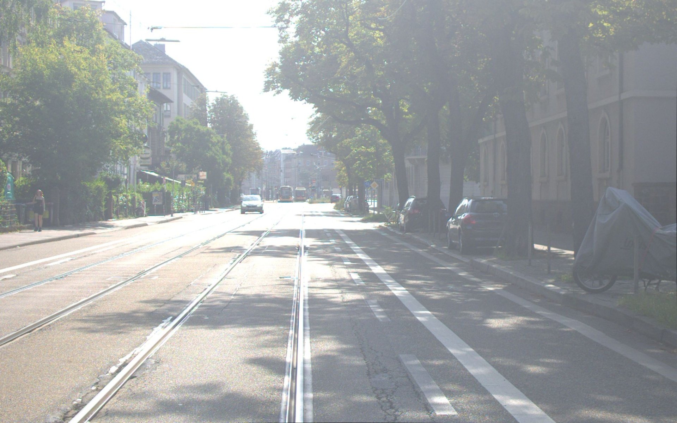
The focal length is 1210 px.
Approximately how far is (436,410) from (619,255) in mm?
9396

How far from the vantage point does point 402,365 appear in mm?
10740

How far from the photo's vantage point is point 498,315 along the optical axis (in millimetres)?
15583

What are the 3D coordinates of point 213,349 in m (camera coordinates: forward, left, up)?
(11.70, 1.19, -1.37)

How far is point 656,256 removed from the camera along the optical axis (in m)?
16.8

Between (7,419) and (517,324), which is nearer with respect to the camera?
(7,419)

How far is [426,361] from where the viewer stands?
1095 cm

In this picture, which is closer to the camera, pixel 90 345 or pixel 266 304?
pixel 90 345

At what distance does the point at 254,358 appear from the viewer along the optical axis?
11.1 m

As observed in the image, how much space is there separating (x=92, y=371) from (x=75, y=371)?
5.9 inches

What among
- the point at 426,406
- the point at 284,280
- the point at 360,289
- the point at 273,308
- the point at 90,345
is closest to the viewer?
the point at 426,406

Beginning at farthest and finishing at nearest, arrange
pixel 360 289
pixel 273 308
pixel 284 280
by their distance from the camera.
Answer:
pixel 284 280
pixel 360 289
pixel 273 308

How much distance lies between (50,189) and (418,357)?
50.3m

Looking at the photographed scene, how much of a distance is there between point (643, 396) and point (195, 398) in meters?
3.46

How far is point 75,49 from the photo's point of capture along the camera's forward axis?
58.5m

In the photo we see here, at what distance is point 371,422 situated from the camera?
8060 millimetres

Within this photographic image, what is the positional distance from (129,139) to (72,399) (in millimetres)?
50647

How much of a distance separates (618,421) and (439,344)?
13.8 feet

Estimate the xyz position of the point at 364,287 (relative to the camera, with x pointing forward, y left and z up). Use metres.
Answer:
(19.49, -0.45, -1.29)

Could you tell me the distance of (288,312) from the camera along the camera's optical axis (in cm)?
1531

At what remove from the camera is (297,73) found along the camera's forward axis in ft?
186

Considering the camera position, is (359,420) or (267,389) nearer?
(359,420)

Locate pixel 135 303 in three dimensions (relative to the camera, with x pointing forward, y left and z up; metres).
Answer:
(16.45, 2.74, -1.31)
